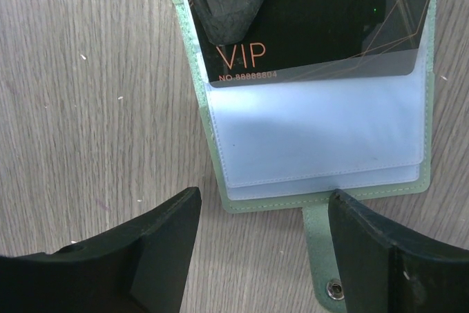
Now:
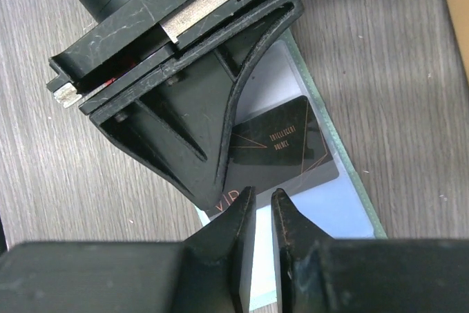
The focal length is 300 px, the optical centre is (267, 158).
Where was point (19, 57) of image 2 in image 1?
out of view
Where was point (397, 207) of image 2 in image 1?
[458, 136]
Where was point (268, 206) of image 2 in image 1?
[299, 86]
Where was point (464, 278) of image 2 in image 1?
on the gripper
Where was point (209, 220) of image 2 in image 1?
[206, 84]
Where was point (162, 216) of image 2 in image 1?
[134, 62]
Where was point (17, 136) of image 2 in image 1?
out of view
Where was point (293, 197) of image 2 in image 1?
[338, 82]
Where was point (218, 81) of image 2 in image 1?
out of view
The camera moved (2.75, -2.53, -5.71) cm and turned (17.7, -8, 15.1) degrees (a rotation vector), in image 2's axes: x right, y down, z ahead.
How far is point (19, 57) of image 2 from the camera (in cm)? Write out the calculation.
Same point in image 1: out of view, so can't triangulate
Depth by eye ≈ 20.6 cm
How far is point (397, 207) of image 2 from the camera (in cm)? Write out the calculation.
Same point in image 1: (458, 136)
Lens distortion: small
With the camera's turn undone = (458, 136) rotated by (-17.7, 8, -15.1) degrees = (521, 171)
Shift in x = 521 − 397 = 124 px
Pixels from centre = 521 − 267 = 254 px
Depth = (focal length × move right − pixels from centre × move ahead) / shift = (300 × 2.75 − 254 × (-5.71)) / 124 = (825 − (-1450.34)) / 124 = 2275.34 / 124 = 18.3 cm
